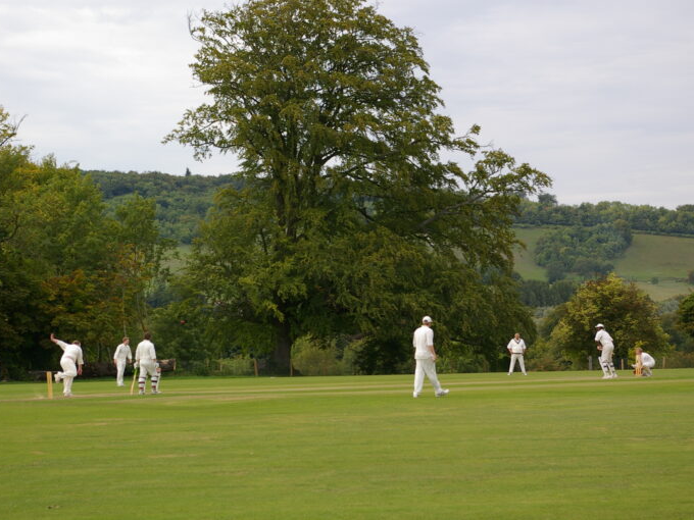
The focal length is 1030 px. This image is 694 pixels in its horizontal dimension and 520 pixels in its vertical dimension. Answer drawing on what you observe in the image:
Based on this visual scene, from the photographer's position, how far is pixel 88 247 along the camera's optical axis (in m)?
71.8

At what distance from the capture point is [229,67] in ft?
192

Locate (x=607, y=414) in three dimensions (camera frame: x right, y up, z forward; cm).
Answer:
(495, -293, 1959)

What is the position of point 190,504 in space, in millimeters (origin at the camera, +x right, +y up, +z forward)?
(-1601, -2498, 10557)

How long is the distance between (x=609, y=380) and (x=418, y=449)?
2314 cm

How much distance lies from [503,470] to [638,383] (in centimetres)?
2174

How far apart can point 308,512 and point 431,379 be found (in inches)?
662

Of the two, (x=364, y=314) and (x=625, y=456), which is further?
(x=364, y=314)

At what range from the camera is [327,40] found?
6078cm

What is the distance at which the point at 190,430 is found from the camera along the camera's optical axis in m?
18.3

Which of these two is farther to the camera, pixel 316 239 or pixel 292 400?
pixel 316 239

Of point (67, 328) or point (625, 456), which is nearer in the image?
point (625, 456)

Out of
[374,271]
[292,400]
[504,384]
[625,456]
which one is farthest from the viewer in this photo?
[374,271]

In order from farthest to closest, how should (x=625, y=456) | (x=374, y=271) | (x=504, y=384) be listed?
(x=374, y=271) → (x=504, y=384) → (x=625, y=456)

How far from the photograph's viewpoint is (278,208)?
6216 centimetres

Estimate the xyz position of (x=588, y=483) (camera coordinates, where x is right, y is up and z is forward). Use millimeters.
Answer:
(2632, -2442, 11254)

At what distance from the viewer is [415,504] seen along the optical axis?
1026 cm

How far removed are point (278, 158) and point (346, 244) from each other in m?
6.39

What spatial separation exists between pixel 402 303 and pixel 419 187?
8596 millimetres

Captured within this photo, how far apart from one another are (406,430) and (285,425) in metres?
2.78

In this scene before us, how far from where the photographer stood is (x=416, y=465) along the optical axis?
511 inches

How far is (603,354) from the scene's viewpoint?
38.3 metres

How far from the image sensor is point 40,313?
61.1m
